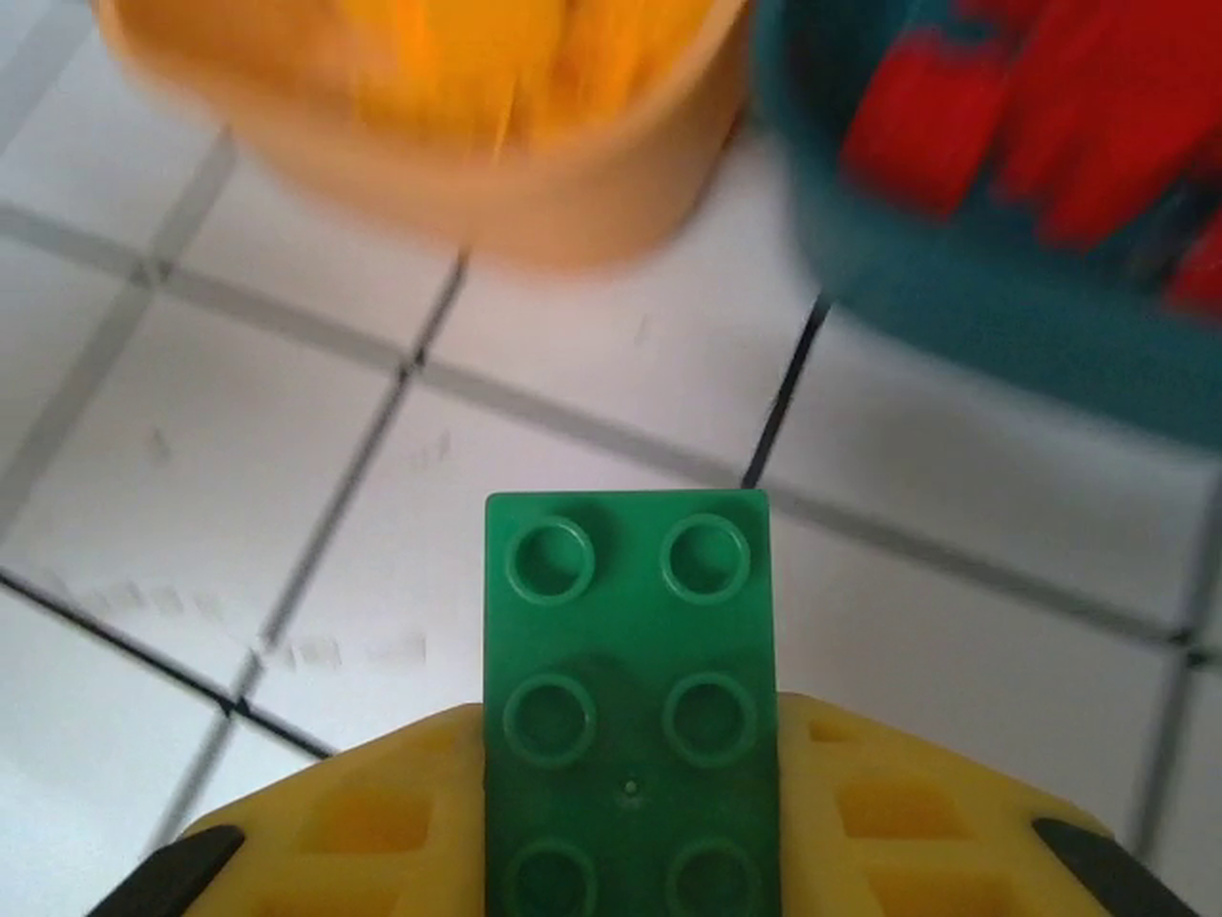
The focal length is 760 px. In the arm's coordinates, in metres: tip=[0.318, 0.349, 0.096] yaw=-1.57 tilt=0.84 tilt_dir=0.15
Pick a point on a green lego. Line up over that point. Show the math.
Green lego: pixel (631, 698)
Going straight down, the gripper lands at: (627, 745)
Gap right in the picture ≈ 0.005 m
Gap up in the picture ≈ 0.004 m
Picture right, in the arm's axes = (cos(yaw), sin(yaw)) = (cos(-1.57), sin(-1.57)) = (0.001, -1.000)
Picture up, in the arm's axes = (-sin(yaw), cos(yaw)) = (1.000, 0.001)
Move = gap right × picture right + gap up × picture up = 0.005 × (0.001, -1.000) + 0.004 × (1.000, 0.001) = (0.004, -0.005) m
Goal = tip + move = (0.318, 0.349) + (0.004, -0.005) = (0.322, 0.344) m
Length of the move = √(0.004² + (-0.005)²) = 0.006 m
Already lined up (within 0.02 m)? 0.006 < 0.02, so yes
